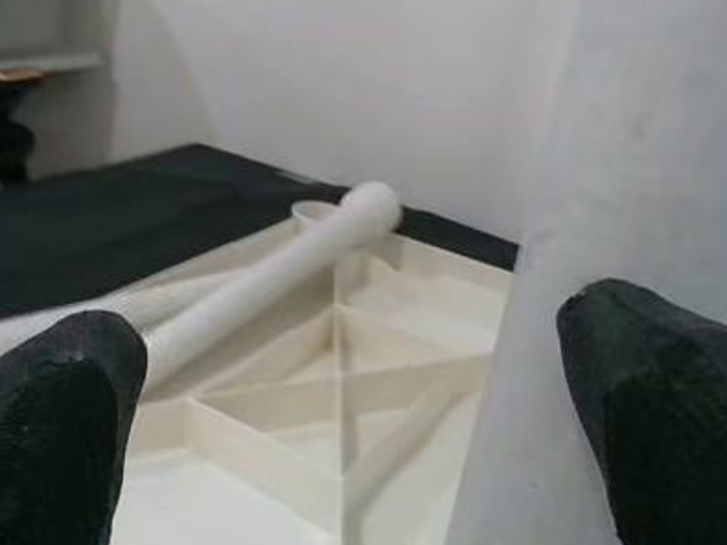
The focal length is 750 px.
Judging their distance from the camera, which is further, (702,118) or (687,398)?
(702,118)

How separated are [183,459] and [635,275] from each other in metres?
0.320

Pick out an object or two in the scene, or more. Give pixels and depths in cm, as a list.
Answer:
- leg (663, 81): 9.4 cm

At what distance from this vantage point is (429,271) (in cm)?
62.6

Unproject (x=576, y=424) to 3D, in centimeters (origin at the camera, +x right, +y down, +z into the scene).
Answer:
(2.8, 2.0, 10.3)

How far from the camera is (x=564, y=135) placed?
0.103m

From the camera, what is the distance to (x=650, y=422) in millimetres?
79

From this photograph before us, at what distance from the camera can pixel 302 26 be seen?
0.843 meters

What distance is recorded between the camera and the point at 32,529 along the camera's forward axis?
0.210 ft

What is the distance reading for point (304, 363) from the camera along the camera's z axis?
0.476 metres

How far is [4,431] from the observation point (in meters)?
0.066

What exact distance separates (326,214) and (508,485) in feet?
1.686

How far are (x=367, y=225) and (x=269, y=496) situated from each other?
0.939ft

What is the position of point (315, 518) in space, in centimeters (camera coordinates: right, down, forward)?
(-2.3, 11.4, 35.1)

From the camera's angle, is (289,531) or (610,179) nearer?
(610,179)

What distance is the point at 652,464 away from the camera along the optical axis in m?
0.079

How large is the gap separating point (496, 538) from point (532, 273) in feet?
0.126
